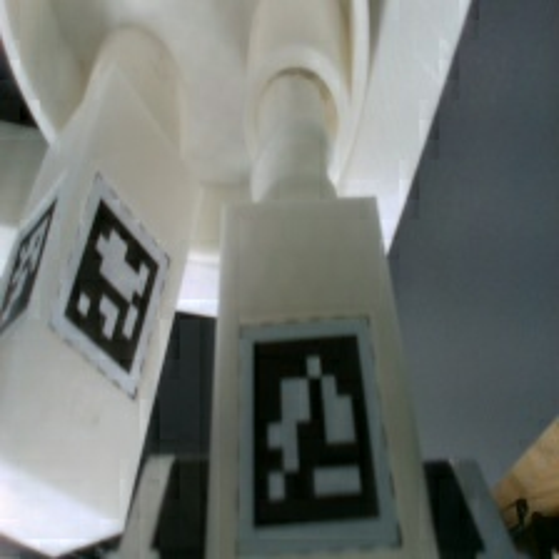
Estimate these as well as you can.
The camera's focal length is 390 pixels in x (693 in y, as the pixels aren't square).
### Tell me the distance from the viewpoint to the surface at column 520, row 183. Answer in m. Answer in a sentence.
The z-distance from the camera to the surface at column 520, row 183 is 0.167 m.

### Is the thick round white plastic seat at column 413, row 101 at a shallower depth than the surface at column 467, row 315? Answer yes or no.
Yes

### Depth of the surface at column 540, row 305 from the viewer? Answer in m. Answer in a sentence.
The camera sees the surface at column 540, row 305 at a depth of 0.207 m.

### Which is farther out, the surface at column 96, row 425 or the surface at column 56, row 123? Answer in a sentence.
Of the surface at column 96, row 425 and the surface at column 56, row 123, the one with the larger depth is the surface at column 56, row 123.

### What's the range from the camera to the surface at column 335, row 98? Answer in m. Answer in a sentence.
From the lens, the surface at column 335, row 98 is about 0.114 m away.

